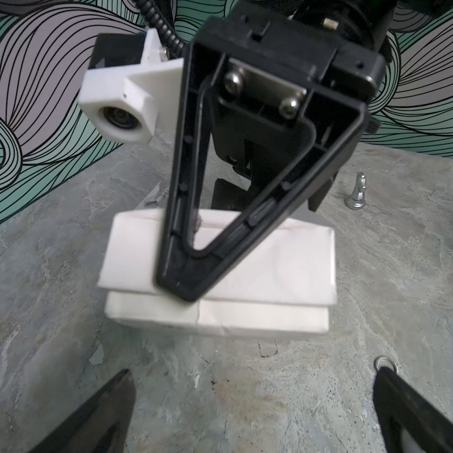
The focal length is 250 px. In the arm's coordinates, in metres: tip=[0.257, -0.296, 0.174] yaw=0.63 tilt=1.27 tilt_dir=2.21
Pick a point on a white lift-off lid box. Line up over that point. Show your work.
White lift-off lid box: pixel (281, 266)
Where the gripper would land: (254, 374)
Offset right in the image ≈ 0.011 m
Offset up in the image ≈ 0.019 m
Image right, in the arm's axes = (cos(yaw), sin(yaw)) = (cos(0.63), sin(0.63)) = (0.808, 0.589)
Image up, in the arm's axes = (-sin(yaw), cos(yaw)) = (-0.589, 0.808)
Move = offset right × image right + offset up × image up = 0.011 × (0.808, 0.589) + 0.019 × (-0.589, 0.808) = (-0.002, 0.022) m
New position = tip + move = (0.257, -0.296) + (-0.002, 0.022) = (0.255, -0.274) m
Length of the move = √((-0.002)² + 0.022²) = 0.022 m
Lined up already (within 0.02 m)? 0.022 ≥ 0.02, so no
